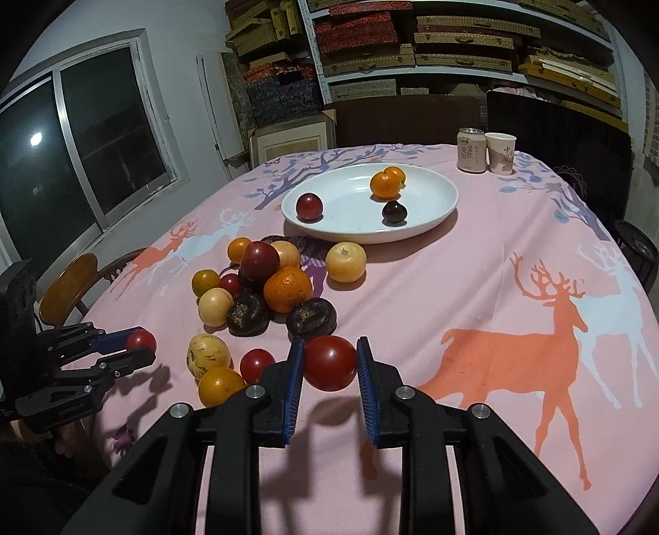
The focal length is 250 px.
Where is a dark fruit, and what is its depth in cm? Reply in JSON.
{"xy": [309, 205], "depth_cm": 33.4}
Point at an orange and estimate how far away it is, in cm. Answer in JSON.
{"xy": [289, 287], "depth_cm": 22.1}
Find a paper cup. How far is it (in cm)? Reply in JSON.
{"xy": [499, 143], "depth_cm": 36.9}
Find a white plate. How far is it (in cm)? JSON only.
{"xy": [351, 214], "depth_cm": 35.4}
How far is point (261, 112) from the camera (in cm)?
149.1
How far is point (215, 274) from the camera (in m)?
0.279
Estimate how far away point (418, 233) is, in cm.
27.1
